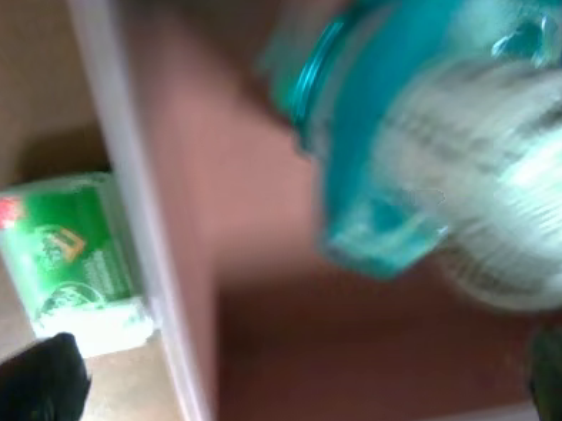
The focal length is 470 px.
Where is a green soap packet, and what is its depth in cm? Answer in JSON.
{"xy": [56, 217], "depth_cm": 20.6}
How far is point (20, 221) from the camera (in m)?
0.204
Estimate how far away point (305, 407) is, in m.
0.211
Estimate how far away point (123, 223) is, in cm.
21.8
